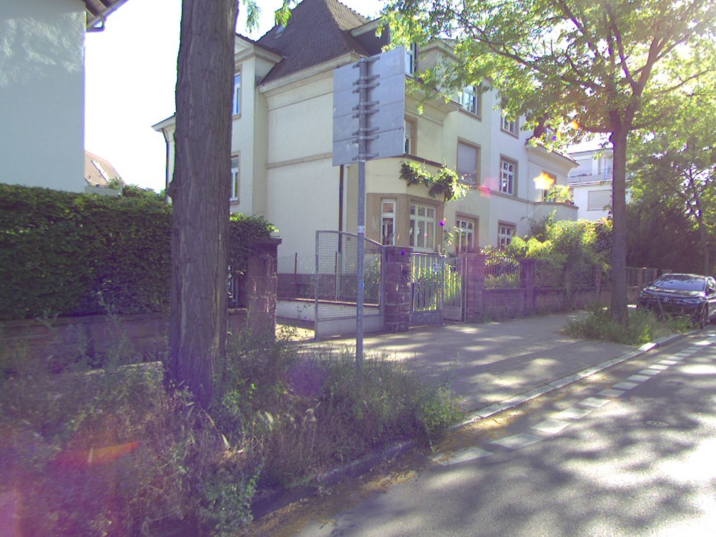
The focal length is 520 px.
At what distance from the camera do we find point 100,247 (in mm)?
6466

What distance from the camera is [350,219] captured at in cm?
1735

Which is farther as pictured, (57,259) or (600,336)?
(600,336)

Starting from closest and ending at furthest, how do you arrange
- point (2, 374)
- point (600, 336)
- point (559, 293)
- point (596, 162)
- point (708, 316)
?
point (2, 374)
point (600, 336)
point (708, 316)
point (559, 293)
point (596, 162)

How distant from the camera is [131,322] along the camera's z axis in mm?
3037

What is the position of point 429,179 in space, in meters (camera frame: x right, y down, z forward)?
(2.56, -3.05, 18.36)

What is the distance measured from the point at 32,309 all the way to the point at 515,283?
12.7 meters

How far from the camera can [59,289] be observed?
6206mm

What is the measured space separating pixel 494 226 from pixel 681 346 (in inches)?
564

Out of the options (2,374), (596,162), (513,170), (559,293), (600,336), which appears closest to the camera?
(2,374)

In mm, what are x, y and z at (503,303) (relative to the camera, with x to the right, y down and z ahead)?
(4148, 958, 14670)

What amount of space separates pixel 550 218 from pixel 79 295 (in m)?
24.8

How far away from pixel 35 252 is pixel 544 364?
7.25 m

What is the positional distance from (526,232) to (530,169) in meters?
3.24

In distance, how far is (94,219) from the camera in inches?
275

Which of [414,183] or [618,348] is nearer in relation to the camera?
[618,348]

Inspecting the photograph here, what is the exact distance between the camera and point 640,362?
907 centimetres

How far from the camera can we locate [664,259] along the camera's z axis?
31732mm

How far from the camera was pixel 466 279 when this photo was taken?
13886 millimetres

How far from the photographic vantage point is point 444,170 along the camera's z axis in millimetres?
19142

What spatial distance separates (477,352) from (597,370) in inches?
74.5

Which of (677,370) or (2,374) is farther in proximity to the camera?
(677,370)

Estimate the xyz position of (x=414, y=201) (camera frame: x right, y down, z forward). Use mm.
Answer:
(2008, -2287, 18304)
